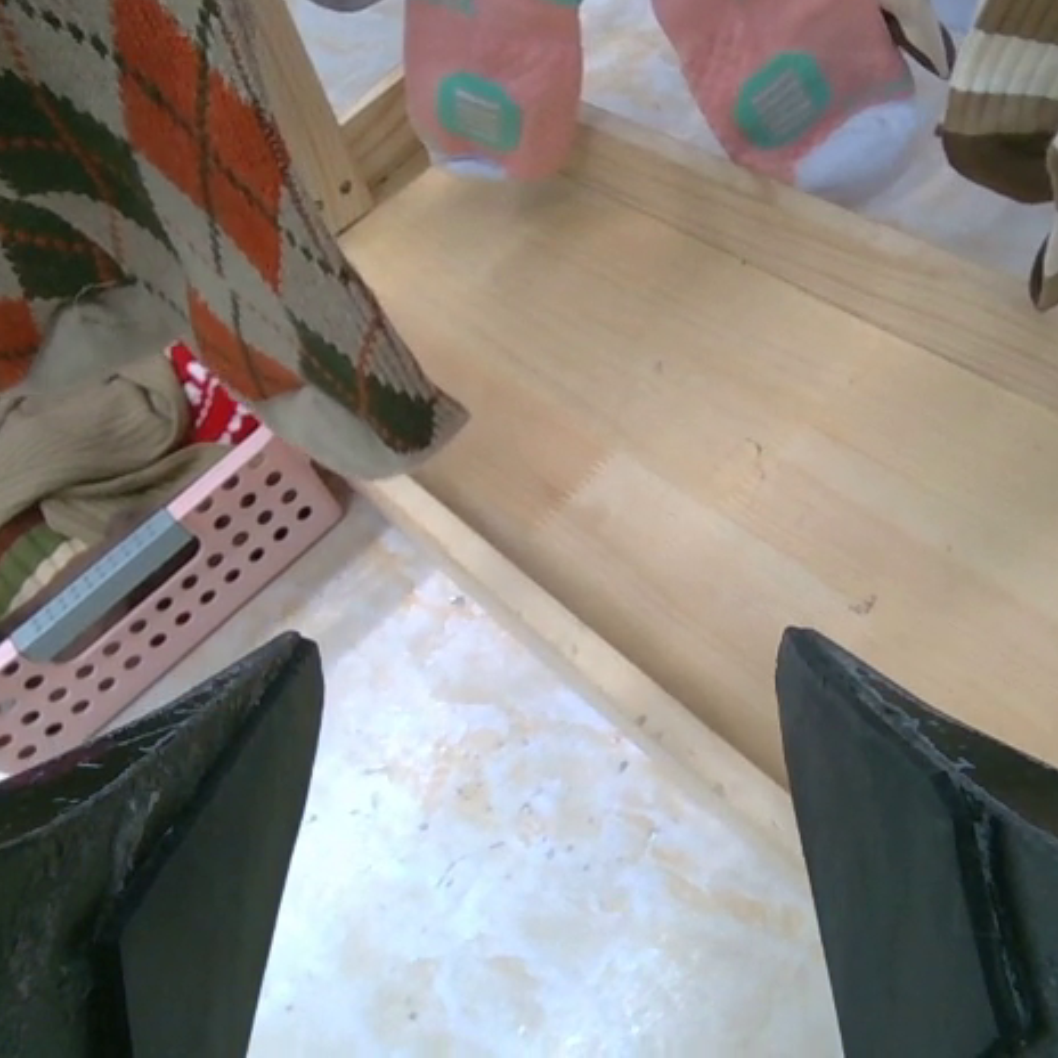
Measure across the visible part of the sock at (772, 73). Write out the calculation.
Physical span ≈ 8.9 cm
Edges: (701, 107), (880, 22)
Span in the image = sqrt((880 - 701)^2 + (107 - 22)^2) = 198 px
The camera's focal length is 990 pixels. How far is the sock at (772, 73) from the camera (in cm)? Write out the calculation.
Distance = focal length * physical span / span in the image = 990 * 8.9 / 198 = 44.5 cm
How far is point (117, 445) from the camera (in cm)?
50.7
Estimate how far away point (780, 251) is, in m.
0.481
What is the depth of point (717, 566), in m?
0.418
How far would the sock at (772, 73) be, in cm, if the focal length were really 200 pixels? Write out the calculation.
Distance = focal length * physical span / span in the image = 200 * 8.9 / 198 = 9.0 cm
